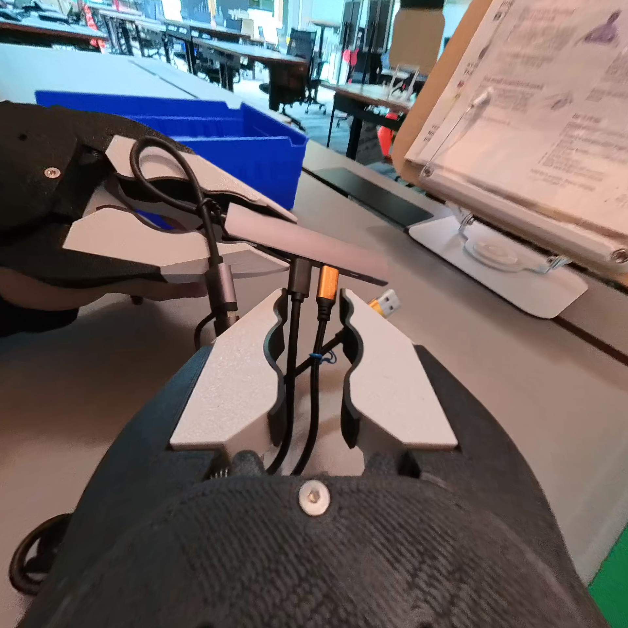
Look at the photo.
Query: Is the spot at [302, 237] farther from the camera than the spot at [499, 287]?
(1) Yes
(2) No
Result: 2
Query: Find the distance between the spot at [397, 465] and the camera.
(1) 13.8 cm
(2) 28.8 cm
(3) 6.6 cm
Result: 3
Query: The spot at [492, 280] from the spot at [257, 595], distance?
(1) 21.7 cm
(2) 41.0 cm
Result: 2
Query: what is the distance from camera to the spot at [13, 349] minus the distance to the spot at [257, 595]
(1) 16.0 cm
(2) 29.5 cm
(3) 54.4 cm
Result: 1
